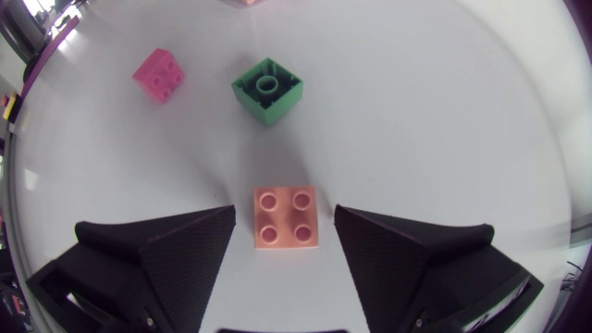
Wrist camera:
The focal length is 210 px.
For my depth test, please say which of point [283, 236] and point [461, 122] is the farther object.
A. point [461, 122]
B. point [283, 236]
A. point [461, 122]
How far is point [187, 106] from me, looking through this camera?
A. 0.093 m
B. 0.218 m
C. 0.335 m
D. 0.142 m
D. 0.142 m
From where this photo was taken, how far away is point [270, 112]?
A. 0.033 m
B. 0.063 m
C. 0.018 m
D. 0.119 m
D. 0.119 m
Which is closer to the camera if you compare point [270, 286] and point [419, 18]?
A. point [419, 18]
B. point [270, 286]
B. point [270, 286]
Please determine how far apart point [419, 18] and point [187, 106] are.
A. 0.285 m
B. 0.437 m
A. 0.285 m
